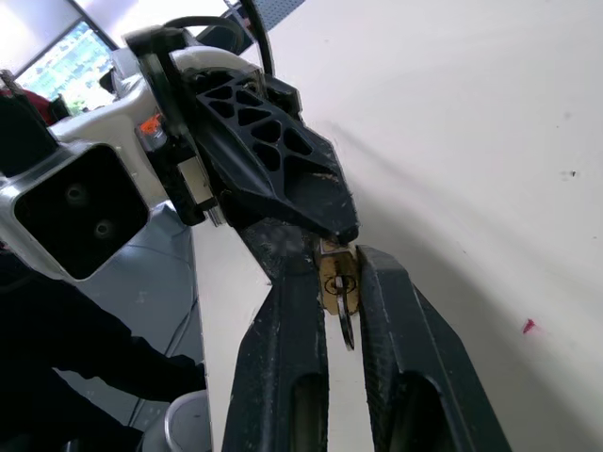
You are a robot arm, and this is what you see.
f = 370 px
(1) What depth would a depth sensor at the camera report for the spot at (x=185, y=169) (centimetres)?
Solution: 14.7
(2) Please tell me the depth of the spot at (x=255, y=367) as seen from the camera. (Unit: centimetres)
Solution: 6.1
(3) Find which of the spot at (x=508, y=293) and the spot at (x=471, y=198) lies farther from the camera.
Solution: spot at (x=471, y=198)
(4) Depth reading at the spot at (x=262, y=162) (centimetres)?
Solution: 9.3
